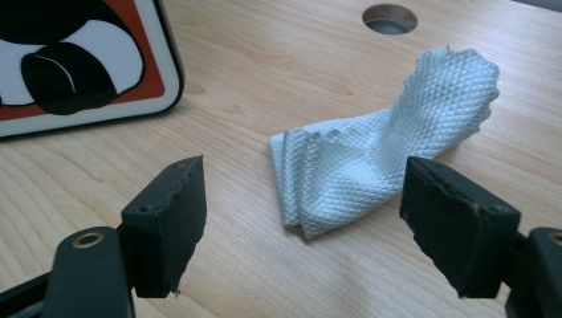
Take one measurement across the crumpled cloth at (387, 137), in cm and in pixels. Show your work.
Physical size ~ 11.9 cm
Endpoints: (279, 196), (497, 78)
Size in pixels = sqrt((497 - 279)**2 + (196 - 78)**2) = 248 px
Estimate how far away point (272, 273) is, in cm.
14.7
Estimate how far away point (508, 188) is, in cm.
16.8
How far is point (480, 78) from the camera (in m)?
0.133
